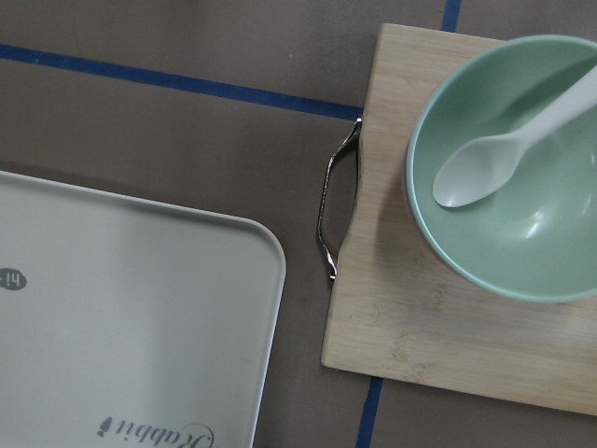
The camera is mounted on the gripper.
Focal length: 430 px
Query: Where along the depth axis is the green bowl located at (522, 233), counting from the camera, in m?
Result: About 0.268 m.
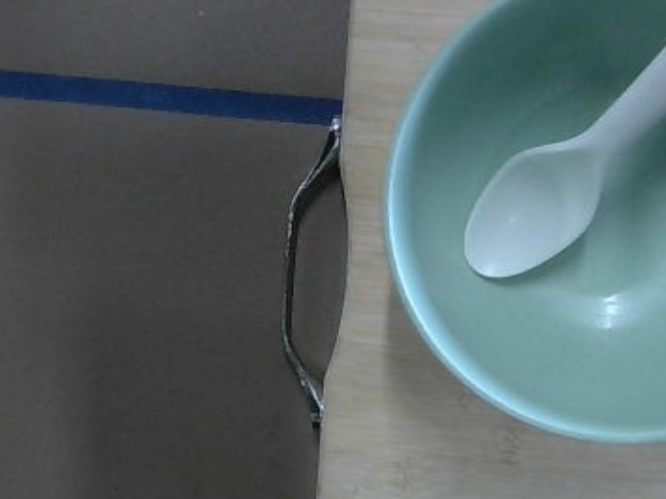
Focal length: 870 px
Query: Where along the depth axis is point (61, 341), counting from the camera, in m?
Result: About 0.350 m.
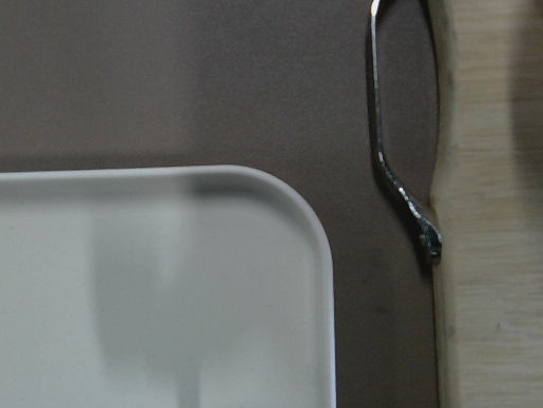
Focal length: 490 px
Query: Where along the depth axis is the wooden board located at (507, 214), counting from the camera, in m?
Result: About 0.154 m.
